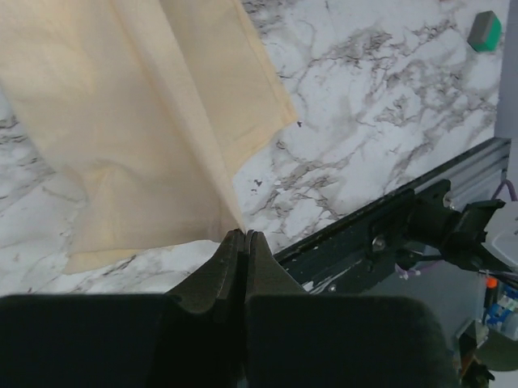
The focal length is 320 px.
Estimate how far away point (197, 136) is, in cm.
19.3
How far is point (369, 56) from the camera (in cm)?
37.4
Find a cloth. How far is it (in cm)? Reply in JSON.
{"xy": [146, 99], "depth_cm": 20.7}
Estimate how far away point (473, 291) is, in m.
0.741
